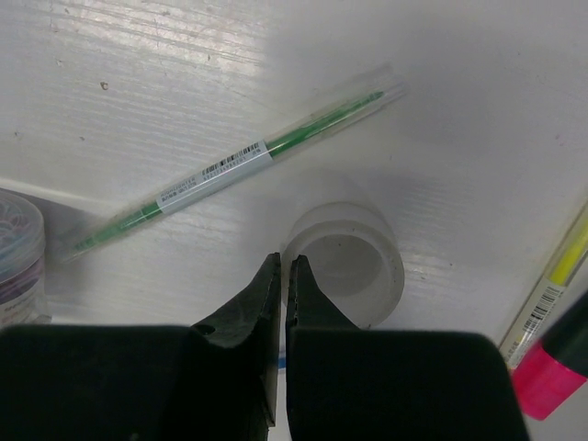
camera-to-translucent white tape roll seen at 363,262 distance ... 16 cm
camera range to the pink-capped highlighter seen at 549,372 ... 17 cm
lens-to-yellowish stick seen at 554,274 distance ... 16 cm
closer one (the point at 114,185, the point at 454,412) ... the point at 454,412
